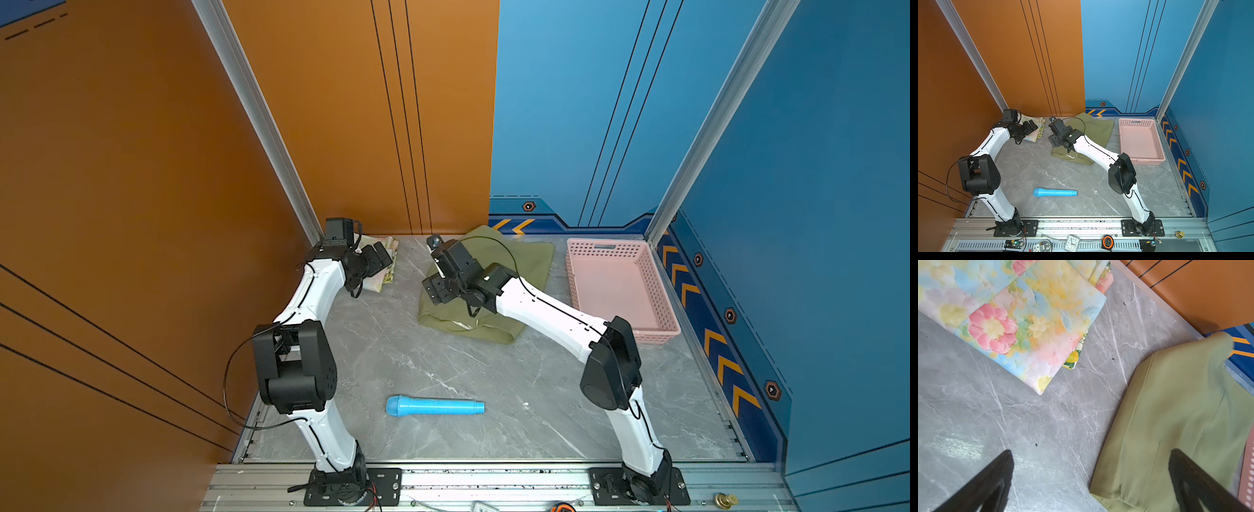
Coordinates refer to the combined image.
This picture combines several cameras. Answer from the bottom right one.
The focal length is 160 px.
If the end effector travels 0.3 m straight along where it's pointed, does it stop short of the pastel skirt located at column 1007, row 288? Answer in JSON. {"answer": false}
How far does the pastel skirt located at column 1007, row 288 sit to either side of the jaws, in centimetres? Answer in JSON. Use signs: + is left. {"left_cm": 9.2}
